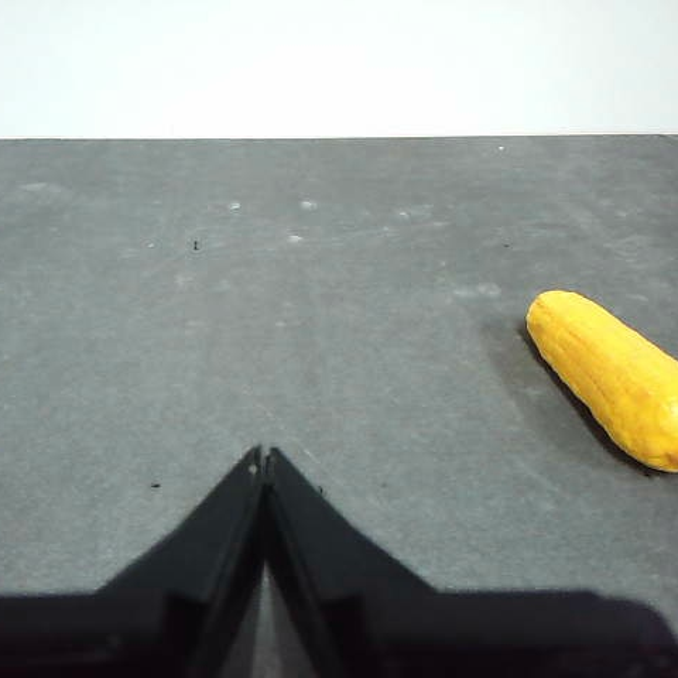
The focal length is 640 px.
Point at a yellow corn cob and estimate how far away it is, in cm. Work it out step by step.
Pixel: (619, 376)
Edge pixels: (592, 413), (651, 342)
Apparent size = sqrt((651 - 592)^2 + (413 - 342)^2) = 92 px
True size: about 4.4 cm
Depth = focal length * true size / apparent size = 640 * 4.4 / 92 = 30.6 cm
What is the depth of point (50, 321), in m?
0.390
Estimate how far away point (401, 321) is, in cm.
39.3
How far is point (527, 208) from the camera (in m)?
0.540
